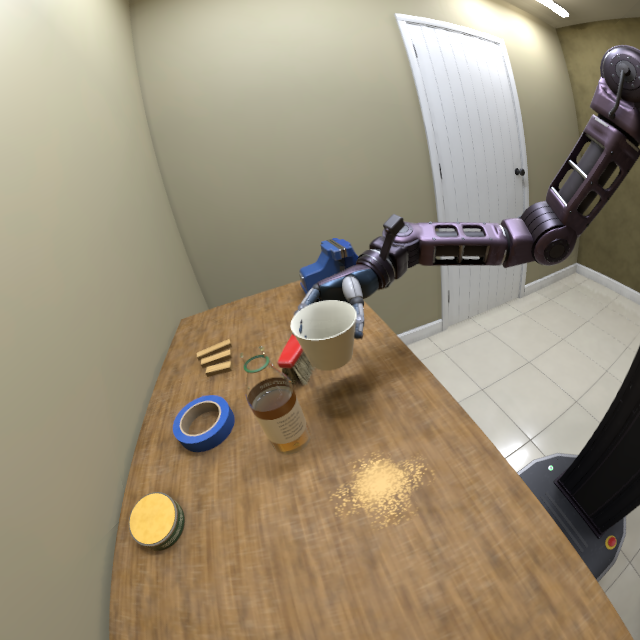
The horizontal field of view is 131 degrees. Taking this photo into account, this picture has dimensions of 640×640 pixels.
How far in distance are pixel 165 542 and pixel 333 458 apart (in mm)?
261

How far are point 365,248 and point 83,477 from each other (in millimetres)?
1444

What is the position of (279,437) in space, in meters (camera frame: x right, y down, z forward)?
(-0.053, 0.153, 0.341)

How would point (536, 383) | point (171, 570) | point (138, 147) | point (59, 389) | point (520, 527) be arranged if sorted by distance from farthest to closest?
point (536, 383) > point (138, 147) > point (59, 389) > point (171, 570) > point (520, 527)

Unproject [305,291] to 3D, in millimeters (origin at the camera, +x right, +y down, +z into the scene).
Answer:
(-42, -83, 819)

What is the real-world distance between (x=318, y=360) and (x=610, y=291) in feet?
9.843

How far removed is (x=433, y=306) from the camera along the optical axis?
5.623 feet

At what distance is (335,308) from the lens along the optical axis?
0.382 meters

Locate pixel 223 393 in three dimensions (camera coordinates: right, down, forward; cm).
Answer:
(-18.9, 14.4, 51.6)

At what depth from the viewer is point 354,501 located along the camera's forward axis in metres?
0.286

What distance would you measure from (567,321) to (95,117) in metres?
2.735

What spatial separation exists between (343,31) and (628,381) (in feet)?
5.727

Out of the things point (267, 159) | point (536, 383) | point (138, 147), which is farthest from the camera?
point (536, 383)

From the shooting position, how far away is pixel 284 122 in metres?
1.056

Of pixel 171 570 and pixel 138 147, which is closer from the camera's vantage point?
pixel 171 570

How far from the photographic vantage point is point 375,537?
24.0cm

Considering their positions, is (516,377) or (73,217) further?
(516,377)

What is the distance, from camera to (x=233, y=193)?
1155 mm

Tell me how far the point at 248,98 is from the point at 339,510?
144.4 cm

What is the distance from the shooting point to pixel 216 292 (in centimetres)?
134.4

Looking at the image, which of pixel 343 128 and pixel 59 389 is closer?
pixel 59 389

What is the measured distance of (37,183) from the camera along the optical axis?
10.87 inches

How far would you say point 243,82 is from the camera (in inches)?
36.13
